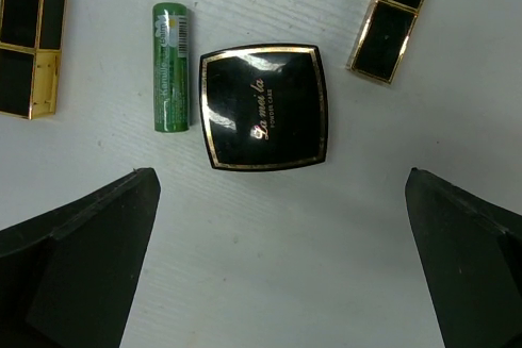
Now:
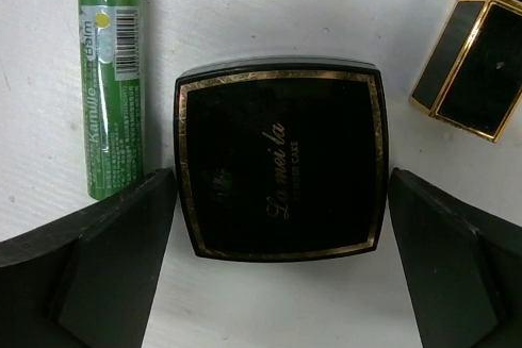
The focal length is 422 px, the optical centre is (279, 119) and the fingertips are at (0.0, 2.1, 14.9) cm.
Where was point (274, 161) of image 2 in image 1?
[258, 102]
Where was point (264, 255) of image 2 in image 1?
[254, 166]
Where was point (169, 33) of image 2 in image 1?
[199, 33]
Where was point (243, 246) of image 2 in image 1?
[241, 160]
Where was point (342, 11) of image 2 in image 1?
[300, 15]
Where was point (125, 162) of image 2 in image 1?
[182, 106]
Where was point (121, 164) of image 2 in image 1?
[180, 108]
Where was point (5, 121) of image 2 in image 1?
[99, 92]
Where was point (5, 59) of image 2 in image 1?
[101, 53]
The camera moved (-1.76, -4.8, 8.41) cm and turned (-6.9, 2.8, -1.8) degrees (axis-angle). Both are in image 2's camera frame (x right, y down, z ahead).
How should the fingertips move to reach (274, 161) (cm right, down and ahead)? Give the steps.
Same point in image 1: (258, 102)
Lens distortion: small
With the camera's turn undone = (258, 102) rotated by (6.9, -2.8, 1.8) degrees = (238, 49)
Shift in y = 49 - 161 = -112 px
Pixels from centre = 49 - 119 = -70 px
Depth = (focal length · move down - pixels from centre · move ahead) / shift = (422 · (-4.8) - (-70) · 8.41) / (-112) = (-2025.6 - (-588.7)) / (-112) = -1436.9 / (-112) = 12.8 cm
Right of the camera = (x - centre x) · depth / focal length = (274 - 279) · 12.8 / 422 = -0.2 cm
Down from the camera = (y - centre y) · depth / focal length = (161 - 119) · 12.8 / 422 = 1.3 cm
Offset = (right, down, depth) - fingertips = (-0.2, 1.3, 12.8) - (0.0, 2.1, 14.9) = (-0.2, -0.8, -2.1) cm
If I closed now, would that point be between the fingertips? no
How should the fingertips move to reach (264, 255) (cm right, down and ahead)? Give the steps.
Same point in image 1: (254, 166)
Lens distortion: small
With the camera's turn undone = (254, 166) rotated by (6.9, -2.8, 1.8) degrees = (233, 114)
Shift in y = 114 - 255 = -141 px
Pixels from centre = 114 - 119 = -5 px
Depth = (focal length · move down - pixels from centre · move ahead) / shift = (422 · (-4.8) - (-5) · 8.41) / (-141) = (-2025.6 - (-42.05)) / (-141) = -1983.55 / (-141) = 14.1 cm
Right of the camera = (x - centre x) · depth / focal length = (264 - 279) · 14.1 / 422 = -0.5 cm
Down from the camera = (y - centre y) · depth / focal length = (255 - 119) · 14.1 / 422 = 4.5 cm
Offset = (right, down, depth) - fingertips = (-0.5, 4.5, 14.1) - (0.0, 2.1, 14.9) = (-0.5, 2.4, -0.8) cm
If I closed now, would that point be between the fingertips? maybe
